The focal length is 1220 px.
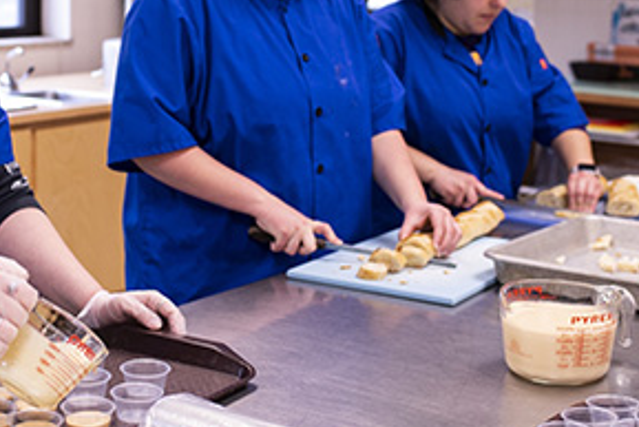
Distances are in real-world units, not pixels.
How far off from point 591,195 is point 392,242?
0.61 metres

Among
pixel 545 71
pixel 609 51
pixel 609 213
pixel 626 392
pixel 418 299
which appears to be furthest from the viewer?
pixel 609 51

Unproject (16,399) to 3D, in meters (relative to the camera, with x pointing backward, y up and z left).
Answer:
(-1.43, -0.22, 0.36)

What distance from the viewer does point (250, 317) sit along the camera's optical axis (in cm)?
201

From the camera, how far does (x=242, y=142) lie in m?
2.49

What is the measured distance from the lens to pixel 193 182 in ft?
7.79

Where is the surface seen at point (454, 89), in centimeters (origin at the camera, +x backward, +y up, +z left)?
(-314, 32, -34)

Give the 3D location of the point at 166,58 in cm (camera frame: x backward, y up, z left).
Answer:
(-240, 31, 30)

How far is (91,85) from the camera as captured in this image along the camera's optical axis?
5.35 metres

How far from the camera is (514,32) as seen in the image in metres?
3.39

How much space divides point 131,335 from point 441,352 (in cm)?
47

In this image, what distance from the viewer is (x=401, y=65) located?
314 cm

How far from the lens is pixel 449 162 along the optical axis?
3.19 metres

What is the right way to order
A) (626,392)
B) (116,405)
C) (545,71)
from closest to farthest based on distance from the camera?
(116,405) → (626,392) → (545,71)

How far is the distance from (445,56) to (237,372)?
1660mm

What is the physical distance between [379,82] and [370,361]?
3.87 ft

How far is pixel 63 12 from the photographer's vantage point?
573cm

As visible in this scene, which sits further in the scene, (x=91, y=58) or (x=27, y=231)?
(x=91, y=58)

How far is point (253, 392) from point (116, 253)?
11.4 ft

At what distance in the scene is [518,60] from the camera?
3.36 metres

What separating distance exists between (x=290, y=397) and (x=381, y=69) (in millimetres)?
1373

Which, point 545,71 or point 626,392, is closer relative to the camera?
point 626,392

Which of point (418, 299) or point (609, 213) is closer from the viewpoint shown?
point (418, 299)
